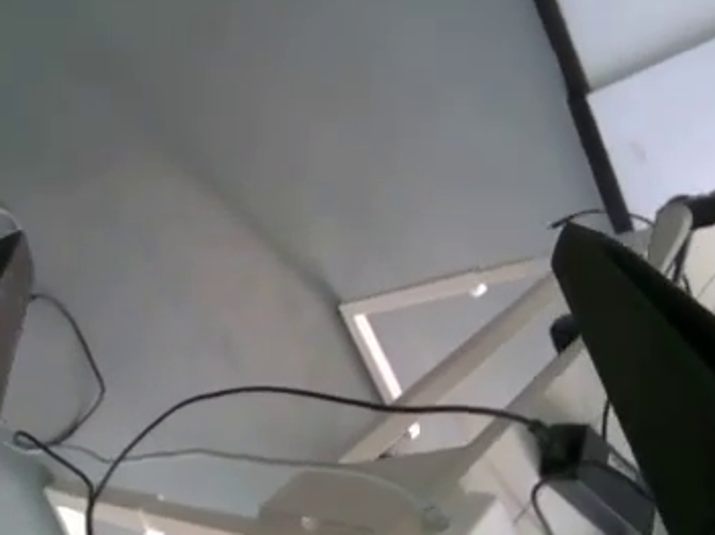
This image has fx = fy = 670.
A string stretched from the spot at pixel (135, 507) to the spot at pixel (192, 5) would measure 1.06 m.
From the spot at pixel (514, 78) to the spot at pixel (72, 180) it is 1.50 m.
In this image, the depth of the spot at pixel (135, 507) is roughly 0.73 m.
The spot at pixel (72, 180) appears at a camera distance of 1.10 m.
